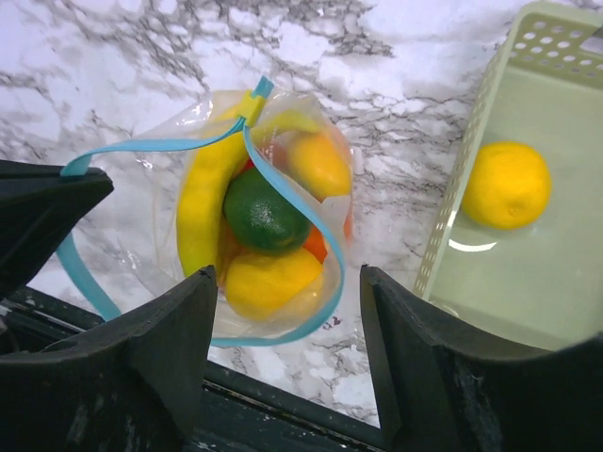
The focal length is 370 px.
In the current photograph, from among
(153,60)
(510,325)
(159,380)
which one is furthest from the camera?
(153,60)

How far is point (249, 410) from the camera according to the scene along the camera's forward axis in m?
0.408

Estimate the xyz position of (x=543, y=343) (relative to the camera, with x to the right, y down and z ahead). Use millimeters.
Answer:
(243, 117, 372)

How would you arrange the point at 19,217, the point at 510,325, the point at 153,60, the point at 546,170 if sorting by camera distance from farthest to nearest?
the point at 153,60, the point at 510,325, the point at 546,170, the point at 19,217

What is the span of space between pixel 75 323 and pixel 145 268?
0.365 feet

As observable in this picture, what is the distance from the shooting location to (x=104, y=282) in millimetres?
422

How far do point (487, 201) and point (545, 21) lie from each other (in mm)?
152

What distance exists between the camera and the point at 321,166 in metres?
0.282

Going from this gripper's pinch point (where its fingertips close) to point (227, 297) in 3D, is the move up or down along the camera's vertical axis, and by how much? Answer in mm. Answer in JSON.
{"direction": "down", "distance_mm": 33}

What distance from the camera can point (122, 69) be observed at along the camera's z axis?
414 millimetres

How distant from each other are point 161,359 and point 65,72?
0.462 meters

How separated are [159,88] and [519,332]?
46.5cm

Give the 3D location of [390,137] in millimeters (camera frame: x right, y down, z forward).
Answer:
(90, -96, 385)

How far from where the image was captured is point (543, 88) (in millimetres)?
368

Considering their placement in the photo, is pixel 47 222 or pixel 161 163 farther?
pixel 161 163

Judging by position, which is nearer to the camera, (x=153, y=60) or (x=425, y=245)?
(x=425, y=245)

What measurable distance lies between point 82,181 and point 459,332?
8.16 inches

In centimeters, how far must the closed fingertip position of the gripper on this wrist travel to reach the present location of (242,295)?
13.8

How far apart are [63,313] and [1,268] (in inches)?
11.22

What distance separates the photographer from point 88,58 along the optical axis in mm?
418

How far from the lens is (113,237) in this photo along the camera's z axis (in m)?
0.419

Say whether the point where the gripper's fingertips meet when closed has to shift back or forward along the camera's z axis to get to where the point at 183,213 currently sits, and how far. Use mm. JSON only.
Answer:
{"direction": "forward", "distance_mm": 110}

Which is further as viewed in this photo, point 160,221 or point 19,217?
point 160,221

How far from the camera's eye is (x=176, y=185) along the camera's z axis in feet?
1.346

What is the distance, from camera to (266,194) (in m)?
0.253

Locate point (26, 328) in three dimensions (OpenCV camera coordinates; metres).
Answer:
(-0.326, 0.117, 0.429)

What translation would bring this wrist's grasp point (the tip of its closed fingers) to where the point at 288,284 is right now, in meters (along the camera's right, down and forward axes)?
(-0.006, 0.022, 0.123)
